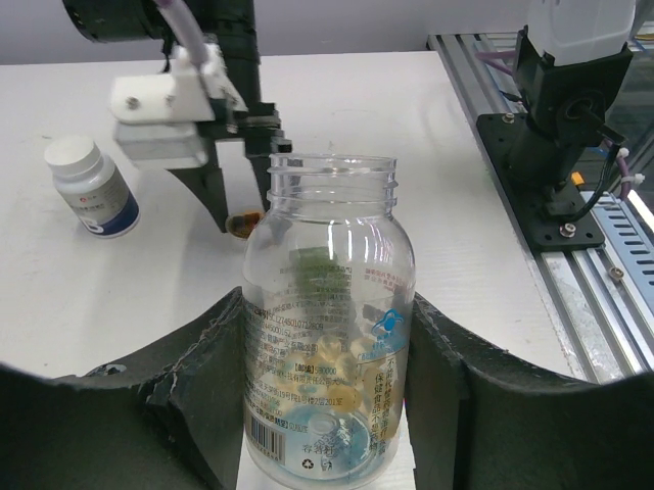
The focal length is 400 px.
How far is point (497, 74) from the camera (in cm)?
54.3
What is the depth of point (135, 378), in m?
0.07
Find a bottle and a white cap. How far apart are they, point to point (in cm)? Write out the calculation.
Bottle: at (330, 271), depth ≈ 10.1 cm
White cap: at (72, 155), depth ≈ 31.5 cm
Difference across the image ≈ 21.9 cm
Depth difference = 31.5 − 10.1 = 21.4 cm
Distance = √(difference across the image² + depth difference²) = √(21.9² + 21.4²) = 30.6 cm
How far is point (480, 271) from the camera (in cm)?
35.3
